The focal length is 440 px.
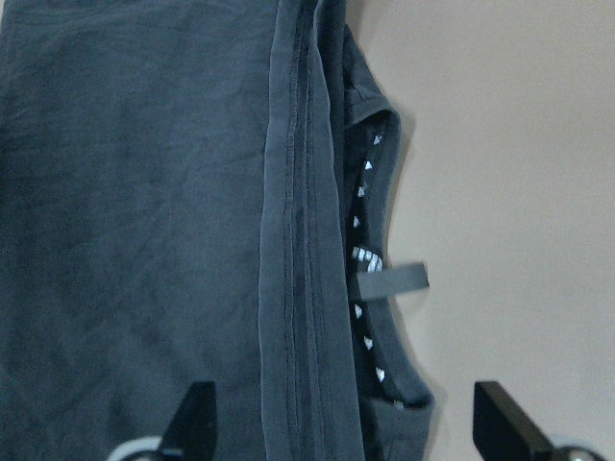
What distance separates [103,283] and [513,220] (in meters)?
0.276

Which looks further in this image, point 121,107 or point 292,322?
point 121,107

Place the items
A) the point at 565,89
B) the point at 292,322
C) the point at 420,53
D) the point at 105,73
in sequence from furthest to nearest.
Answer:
the point at 105,73, the point at 420,53, the point at 565,89, the point at 292,322

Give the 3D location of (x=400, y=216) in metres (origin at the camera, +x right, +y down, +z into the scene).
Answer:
(0.060, -0.008, 0.291)

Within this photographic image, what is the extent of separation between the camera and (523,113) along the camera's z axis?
0.301 m

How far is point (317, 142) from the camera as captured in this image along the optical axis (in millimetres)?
308

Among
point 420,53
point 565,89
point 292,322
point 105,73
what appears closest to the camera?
point 292,322

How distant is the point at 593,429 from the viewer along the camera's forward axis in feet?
0.744

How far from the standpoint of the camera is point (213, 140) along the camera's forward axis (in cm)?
33.9

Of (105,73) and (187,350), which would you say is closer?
(187,350)

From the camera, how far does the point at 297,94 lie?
13.03 inches

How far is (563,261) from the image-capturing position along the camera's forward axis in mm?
259

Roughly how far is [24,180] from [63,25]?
0.514ft

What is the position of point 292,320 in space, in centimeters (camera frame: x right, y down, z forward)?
(-1.0, 5.6, 27.0)

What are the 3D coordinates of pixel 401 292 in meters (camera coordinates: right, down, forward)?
(0.056, 0.038, 0.269)

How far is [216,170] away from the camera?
12.91 inches

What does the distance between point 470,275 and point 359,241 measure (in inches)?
2.75

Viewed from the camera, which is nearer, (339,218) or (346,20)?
(339,218)

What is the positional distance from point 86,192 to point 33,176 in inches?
2.20

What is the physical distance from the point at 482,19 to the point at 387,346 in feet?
0.843

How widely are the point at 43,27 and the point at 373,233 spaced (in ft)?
1.207

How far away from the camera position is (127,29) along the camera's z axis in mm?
398

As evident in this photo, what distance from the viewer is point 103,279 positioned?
31.2 centimetres
